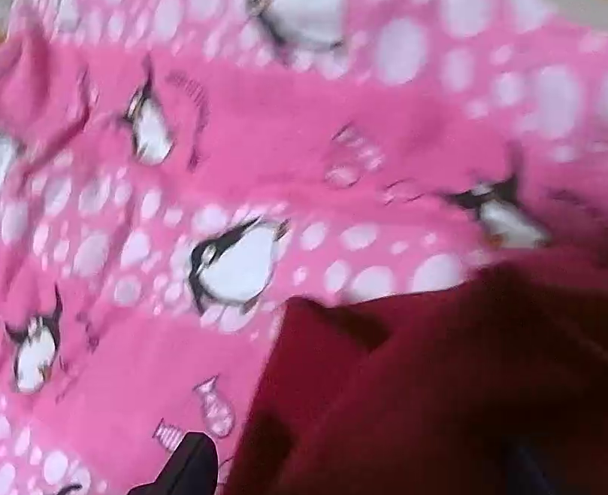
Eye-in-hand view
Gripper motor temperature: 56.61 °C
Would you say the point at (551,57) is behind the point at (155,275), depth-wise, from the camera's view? No.
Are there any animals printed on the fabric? Yes, there are.
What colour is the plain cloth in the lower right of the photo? Dark red
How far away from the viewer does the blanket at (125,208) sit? Around 0.231 m.
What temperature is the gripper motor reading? The gripper motor reads 56.61 °C.
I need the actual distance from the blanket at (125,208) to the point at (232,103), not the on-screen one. Around 0.078 m.
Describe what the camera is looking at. A pink fabric printed with penguins, fish and pale spots fills most of the view. A plain dark red cloth lies over its lower right part, and a black gripper tip shows at the bottom edge.
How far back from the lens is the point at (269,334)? Around 0.174 m.
